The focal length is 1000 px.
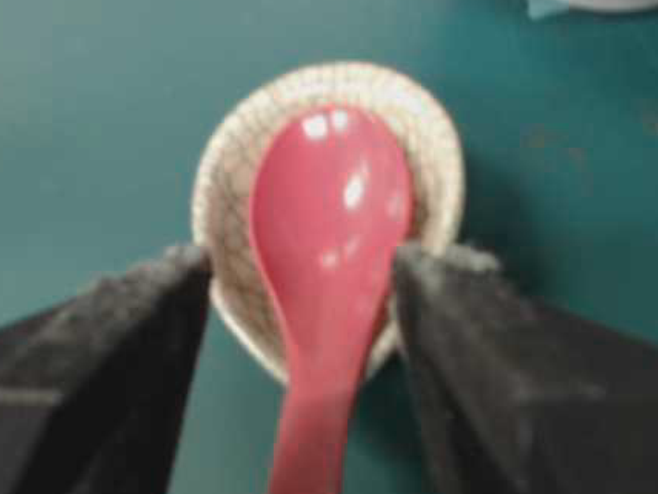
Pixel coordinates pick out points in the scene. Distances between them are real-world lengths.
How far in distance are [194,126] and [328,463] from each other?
144 millimetres

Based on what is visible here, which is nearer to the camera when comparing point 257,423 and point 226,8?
point 257,423

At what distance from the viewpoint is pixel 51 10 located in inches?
13.27

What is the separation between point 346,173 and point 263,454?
0.07 meters

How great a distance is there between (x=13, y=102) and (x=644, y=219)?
192mm

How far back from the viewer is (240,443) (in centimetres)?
21.9

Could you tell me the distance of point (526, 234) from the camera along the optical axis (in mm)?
237

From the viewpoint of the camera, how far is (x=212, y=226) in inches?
9.02

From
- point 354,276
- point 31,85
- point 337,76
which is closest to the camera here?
point 354,276

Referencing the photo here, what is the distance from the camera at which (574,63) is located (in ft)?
0.88

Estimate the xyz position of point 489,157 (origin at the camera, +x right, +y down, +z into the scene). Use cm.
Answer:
(4.1, -2.3, 25.4)

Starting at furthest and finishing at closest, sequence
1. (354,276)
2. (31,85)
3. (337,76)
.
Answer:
(31,85) > (337,76) > (354,276)

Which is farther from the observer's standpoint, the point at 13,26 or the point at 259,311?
the point at 13,26

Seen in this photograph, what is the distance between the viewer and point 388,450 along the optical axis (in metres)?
0.21

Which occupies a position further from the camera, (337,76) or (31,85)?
(31,85)

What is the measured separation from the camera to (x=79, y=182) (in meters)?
0.28

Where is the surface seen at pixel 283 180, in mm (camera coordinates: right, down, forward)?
(-11, -16, 238)

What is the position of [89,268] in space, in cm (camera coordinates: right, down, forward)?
(-6.2, 0.6, 25.9)

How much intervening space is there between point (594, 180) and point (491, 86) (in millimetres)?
44

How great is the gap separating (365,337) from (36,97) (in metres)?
0.16

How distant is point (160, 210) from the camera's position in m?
0.27

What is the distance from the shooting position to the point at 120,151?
0.29m

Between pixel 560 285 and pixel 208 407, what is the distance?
84 millimetres
